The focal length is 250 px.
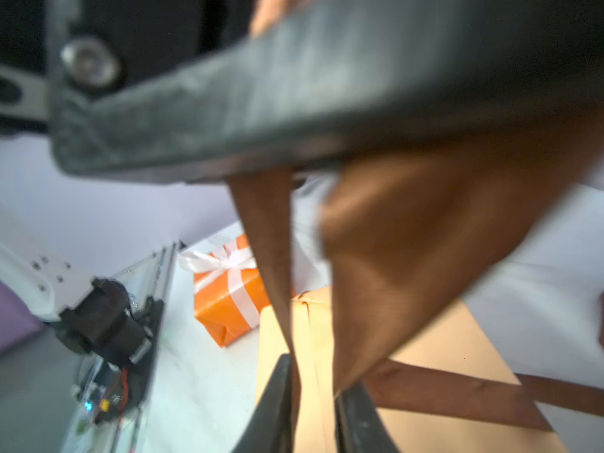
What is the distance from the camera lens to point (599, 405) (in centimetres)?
20.9

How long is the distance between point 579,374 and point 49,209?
2.993 feet

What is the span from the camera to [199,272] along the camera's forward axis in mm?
411

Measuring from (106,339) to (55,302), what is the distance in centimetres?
8.8

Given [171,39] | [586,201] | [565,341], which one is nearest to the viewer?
[171,39]

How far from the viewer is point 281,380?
0.08 m

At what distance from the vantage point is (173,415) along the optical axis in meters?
0.35

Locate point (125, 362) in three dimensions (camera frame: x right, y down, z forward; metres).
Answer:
(-0.281, 0.202, 0.418)

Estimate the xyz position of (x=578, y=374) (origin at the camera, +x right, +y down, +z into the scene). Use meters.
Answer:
(0.256, 0.128, 0.228)

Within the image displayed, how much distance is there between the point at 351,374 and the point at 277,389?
0.02 meters

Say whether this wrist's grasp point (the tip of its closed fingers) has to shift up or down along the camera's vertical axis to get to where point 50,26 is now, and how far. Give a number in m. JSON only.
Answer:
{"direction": "up", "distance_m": 0.082}

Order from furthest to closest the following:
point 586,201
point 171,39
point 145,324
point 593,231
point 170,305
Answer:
point 170,305 → point 145,324 → point 586,201 → point 593,231 → point 171,39

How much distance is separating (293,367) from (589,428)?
0.29 metres

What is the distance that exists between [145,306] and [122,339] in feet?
0.36

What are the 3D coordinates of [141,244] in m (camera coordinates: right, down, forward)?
(-0.428, 0.045, 0.697)

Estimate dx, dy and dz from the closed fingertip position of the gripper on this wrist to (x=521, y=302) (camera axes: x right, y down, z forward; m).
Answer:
(0.254, 0.034, 0.193)

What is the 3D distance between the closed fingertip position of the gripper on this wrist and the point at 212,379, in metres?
0.34

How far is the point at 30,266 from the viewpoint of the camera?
1.083 feet

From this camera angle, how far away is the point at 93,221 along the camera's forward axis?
62.8 centimetres

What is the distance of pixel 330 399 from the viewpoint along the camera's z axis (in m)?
0.18

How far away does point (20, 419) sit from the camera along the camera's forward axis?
44.1cm

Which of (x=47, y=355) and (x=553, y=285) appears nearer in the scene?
(x=553, y=285)

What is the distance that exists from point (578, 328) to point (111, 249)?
2.909 feet

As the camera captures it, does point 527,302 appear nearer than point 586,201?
Yes

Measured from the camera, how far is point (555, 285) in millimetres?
288

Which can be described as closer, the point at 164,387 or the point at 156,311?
the point at 164,387

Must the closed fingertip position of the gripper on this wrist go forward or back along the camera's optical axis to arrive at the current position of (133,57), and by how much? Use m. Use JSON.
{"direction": "back", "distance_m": 0.047}
